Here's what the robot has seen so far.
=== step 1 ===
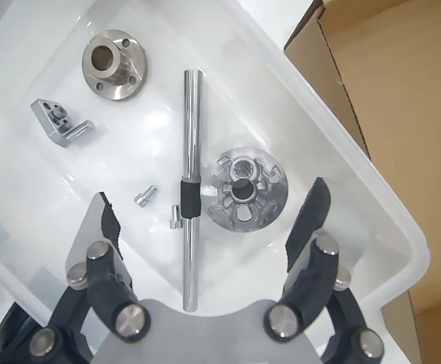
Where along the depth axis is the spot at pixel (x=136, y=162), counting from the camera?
About 20.0 cm from the camera.

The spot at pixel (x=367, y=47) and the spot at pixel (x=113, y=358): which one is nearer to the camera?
The spot at pixel (x=113, y=358) is nearer.

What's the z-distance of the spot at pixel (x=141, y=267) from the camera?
Maybe 22.5 cm.

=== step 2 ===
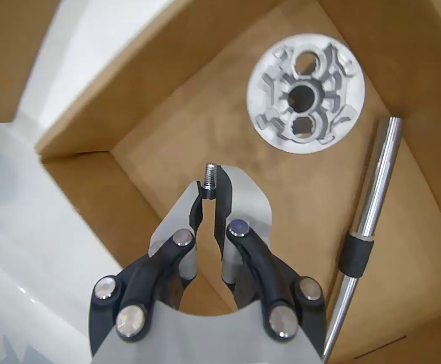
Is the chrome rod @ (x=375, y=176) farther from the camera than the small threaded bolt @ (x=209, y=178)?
yes

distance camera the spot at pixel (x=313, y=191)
It's 16.8 cm away.

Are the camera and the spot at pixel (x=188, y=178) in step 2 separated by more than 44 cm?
no

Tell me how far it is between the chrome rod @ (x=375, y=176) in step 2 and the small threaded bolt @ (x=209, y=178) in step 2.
About 11.9 cm.

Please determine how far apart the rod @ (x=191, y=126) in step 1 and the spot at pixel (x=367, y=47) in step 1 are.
It comes to 16.5 cm.

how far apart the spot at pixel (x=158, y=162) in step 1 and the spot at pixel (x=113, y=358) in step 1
~16.2 cm

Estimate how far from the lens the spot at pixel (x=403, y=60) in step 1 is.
It's roughly 16.3 cm from the lens.

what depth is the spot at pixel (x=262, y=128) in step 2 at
I'd say 11.1 cm.

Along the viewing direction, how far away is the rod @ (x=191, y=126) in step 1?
Looks like 17.8 cm.

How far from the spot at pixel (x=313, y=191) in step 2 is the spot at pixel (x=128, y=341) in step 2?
Roughly 15.5 cm.

